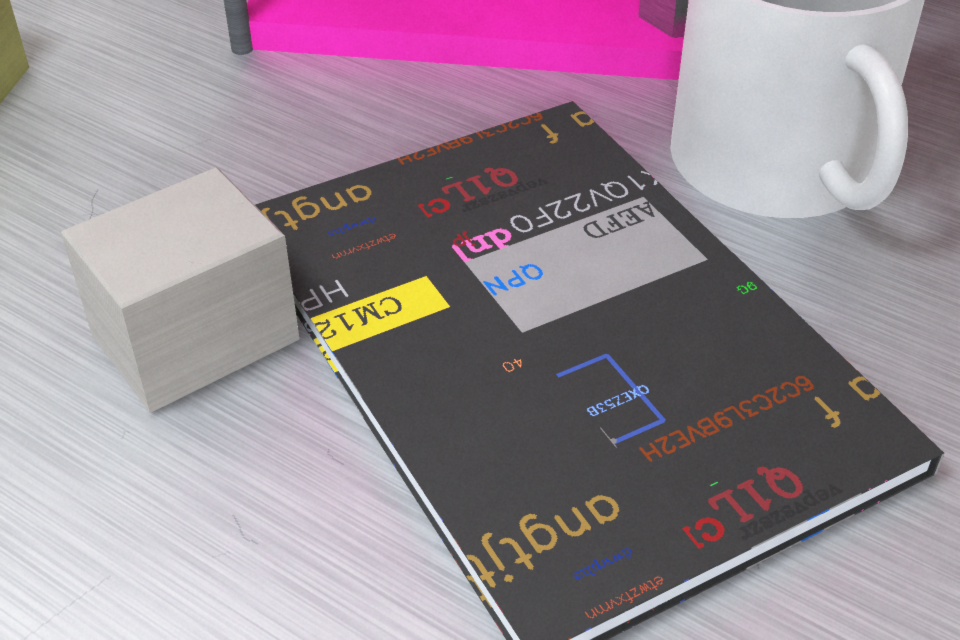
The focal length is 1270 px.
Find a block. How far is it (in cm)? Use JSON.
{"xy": [183, 286], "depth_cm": 40.2}
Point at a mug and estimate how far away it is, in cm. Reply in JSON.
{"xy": [794, 103], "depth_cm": 46.3}
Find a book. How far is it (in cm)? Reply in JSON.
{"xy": [581, 375], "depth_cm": 42.3}
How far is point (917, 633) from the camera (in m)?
0.365
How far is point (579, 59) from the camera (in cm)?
56.8
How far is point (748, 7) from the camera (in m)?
0.446
